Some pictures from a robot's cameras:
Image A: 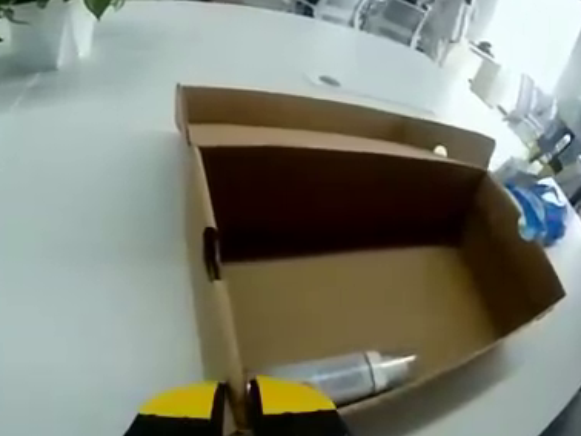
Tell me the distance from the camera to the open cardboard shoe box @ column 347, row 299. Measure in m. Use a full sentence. The open cardboard shoe box @ column 347, row 299 lies at roughly 0.244 metres from the camera.
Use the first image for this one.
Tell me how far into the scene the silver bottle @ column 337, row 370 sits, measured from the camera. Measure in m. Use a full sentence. The range from the camera to the silver bottle @ column 337, row 370 is 0.176 metres.
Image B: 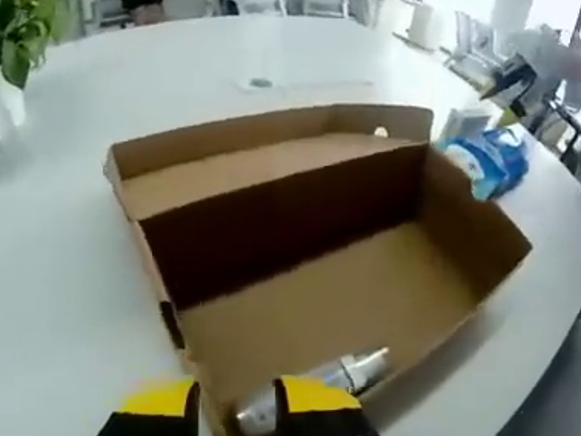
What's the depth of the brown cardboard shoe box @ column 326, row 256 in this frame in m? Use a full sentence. The distance between the camera and the brown cardboard shoe box @ column 326, row 256 comes out to 0.301 metres.
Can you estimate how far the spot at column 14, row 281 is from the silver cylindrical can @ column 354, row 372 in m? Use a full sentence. The distance from the silver cylindrical can @ column 354, row 372 to the spot at column 14, row 281 is 0.308 metres.
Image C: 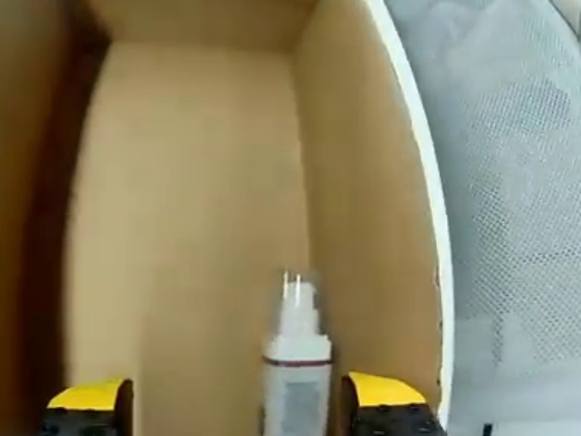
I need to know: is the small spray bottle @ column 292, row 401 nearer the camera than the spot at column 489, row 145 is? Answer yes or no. yes
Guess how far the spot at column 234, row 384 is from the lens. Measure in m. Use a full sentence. From the viewpoint of this photo, the spot at column 234, row 384 is 0.138 metres away.
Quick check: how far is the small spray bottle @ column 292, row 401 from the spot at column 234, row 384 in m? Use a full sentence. The actual distance between the small spray bottle @ column 292, row 401 and the spot at column 234, row 384 is close to 0.033 metres.
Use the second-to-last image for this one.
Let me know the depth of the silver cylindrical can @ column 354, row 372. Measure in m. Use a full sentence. The silver cylindrical can @ column 354, row 372 is at a depth of 0.203 metres.
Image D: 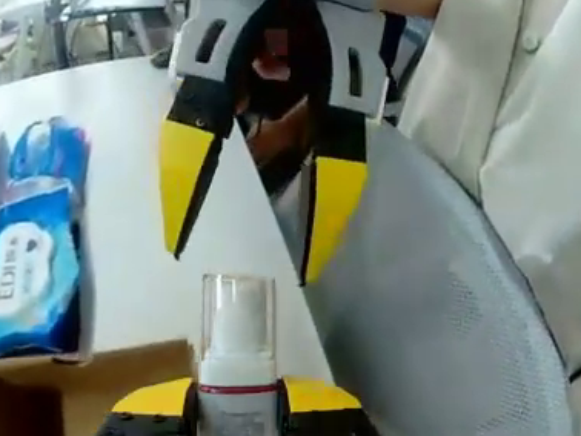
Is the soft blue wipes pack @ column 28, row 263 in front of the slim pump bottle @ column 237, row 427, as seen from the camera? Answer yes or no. no
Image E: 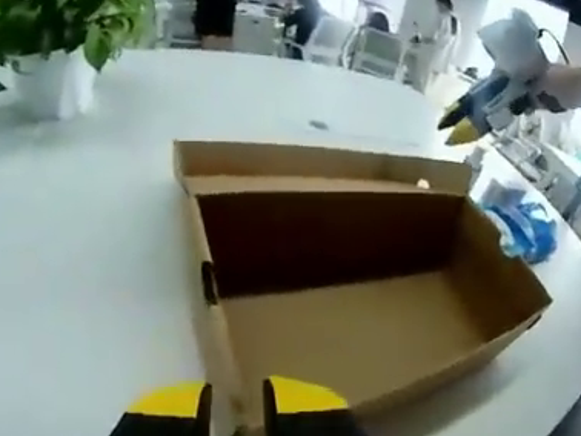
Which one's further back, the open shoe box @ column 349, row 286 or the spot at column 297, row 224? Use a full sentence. Looking at the open shoe box @ column 349, row 286 and the spot at column 297, row 224, the one further back is the open shoe box @ column 349, row 286.
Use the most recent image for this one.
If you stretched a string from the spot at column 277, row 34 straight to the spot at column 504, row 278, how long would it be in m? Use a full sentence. The segment joining the spot at column 277, row 34 and the spot at column 504, row 278 has a length of 3.123 metres.
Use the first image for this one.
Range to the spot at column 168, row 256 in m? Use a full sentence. Measured from the camera, the spot at column 168, row 256 is 0.226 metres away.
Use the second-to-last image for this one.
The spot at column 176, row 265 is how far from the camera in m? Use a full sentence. The image puts the spot at column 176, row 265 at a depth of 0.308 metres.
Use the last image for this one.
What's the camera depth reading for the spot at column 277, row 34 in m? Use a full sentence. The spot at column 277, row 34 has a depth from the camera of 2.787 metres.
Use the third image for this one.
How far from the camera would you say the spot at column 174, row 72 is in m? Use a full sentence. Looking through the camera, the spot at column 174, row 72 is about 0.174 metres away.
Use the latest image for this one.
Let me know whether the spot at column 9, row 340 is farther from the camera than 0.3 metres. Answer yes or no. no
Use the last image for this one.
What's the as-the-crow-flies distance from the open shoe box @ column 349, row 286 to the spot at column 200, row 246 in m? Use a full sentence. A string stretched from the open shoe box @ column 349, row 286 to the spot at column 200, row 246 would measure 0.169 metres.
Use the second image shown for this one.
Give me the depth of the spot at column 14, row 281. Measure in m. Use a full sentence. The range from the camera to the spot at column 14, row 281 is 0.220 metres.
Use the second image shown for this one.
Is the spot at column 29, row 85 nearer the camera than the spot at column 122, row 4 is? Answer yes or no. yes
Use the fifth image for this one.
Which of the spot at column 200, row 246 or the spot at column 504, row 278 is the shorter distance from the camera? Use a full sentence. Of the spot at column 200, row 246 and the spot at column 504, row 278, nearest the camera position is the spot at column 200, row 246.
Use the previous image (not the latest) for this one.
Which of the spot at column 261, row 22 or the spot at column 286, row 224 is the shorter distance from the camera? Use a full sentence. Comparing the spot at column 261, row 22 with the spot at column 286, row 224, the nearer to the camera is the spot at column 261, row 22.
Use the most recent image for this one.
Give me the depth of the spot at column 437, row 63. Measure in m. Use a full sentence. Along the camera's viewing axis, the spot at column 437, row 63 is 3.188 metres out.
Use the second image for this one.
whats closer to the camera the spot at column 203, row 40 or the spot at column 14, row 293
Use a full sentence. Comparing the spot at column 203, row 40 and the spot at column 14, row 293, the smaller distance from the camera belongs to the spot at column 14, row 293.
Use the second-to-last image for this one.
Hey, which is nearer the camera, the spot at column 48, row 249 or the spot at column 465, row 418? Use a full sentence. When the spot at column 48, row 249 and the spot at column 465, row 418 are compared by distance to the camera, the closer is the spot at column 465, row 418.
